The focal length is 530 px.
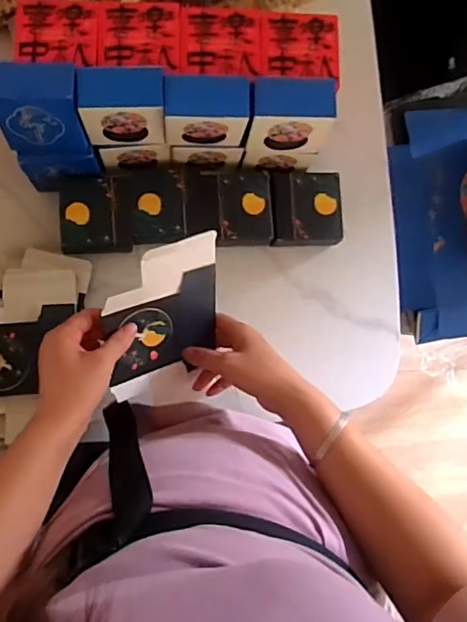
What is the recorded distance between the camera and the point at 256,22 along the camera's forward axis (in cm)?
55.3

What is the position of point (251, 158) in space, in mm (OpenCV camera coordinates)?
(21, -192, 647)

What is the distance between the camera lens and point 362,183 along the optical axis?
712 mm

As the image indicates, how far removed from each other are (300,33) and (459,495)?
1.252m

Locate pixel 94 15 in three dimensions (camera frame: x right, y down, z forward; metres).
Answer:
(-0.147, -0.312, 0.532)

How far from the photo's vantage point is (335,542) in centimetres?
44.7

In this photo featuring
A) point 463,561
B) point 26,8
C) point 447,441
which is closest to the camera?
point 463,561

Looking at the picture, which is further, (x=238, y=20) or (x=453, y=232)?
(x=453, y=232)

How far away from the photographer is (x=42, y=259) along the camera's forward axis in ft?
2.071

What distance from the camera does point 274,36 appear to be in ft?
1.816

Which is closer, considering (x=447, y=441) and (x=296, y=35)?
(x=296, y=35)

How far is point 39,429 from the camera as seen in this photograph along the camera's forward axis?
44.0 cm

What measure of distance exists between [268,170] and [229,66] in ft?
0.480

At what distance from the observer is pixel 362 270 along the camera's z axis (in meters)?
0.700

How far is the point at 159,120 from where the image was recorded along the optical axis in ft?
1.802

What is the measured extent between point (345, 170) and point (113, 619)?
1.958ft

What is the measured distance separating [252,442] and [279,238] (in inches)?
9.93

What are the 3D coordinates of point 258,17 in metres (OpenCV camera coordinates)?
(0.025, -0.320, 0.557)

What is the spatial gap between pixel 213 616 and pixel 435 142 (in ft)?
3.088

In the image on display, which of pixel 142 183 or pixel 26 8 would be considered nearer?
pixel 26 8

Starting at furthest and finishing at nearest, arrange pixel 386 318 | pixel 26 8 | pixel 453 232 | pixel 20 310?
pixel 453 232, pixel 386 318, pixel 20 310, pixel 26 8

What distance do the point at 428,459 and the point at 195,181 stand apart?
1.086 meters

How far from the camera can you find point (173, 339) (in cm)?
54.7
